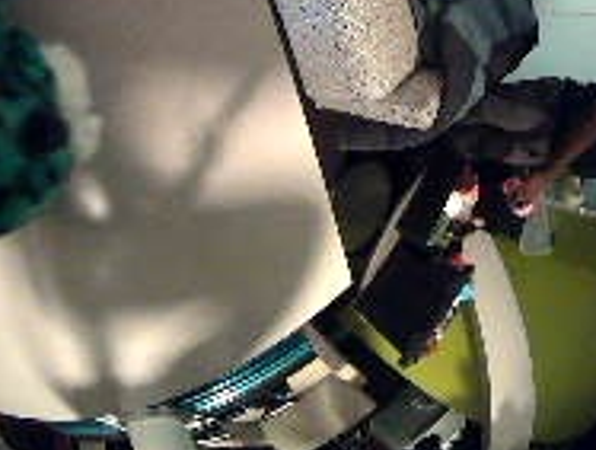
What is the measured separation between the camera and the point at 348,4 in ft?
1.399

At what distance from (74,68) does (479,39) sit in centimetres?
99.5

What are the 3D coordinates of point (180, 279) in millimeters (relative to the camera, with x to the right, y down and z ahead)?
(-79, 43, 164)

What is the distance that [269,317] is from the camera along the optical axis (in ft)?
0.795

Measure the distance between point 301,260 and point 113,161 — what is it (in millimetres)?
168

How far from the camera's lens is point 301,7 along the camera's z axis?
0.539 meters

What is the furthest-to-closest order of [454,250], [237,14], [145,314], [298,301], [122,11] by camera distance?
[454,250]
[298,301]
[145,314]
[237,14]
[122,11]

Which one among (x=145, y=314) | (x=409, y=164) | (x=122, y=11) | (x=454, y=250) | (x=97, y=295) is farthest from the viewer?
(x=409, y=164)

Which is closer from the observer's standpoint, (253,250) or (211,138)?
(211,138)

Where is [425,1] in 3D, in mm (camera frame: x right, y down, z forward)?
(469, -677, 505)

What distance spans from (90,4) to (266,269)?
0.698 ft

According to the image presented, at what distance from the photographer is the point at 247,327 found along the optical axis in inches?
9.13

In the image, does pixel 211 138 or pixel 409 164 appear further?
pixel 409 164

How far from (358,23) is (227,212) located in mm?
624

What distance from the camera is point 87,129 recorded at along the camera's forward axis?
0.086 m

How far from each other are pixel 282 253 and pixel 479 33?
93.1 centimetres

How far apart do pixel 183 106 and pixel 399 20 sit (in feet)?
2.629

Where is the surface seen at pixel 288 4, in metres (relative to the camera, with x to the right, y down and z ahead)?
(-0.018, -0.714, 0.564)

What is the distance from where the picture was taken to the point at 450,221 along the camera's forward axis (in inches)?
33.85

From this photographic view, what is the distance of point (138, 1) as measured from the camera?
2.52 inches

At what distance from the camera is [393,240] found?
97.3cm

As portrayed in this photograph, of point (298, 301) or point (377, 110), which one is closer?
point (298, 301)

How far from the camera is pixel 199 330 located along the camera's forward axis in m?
0.201
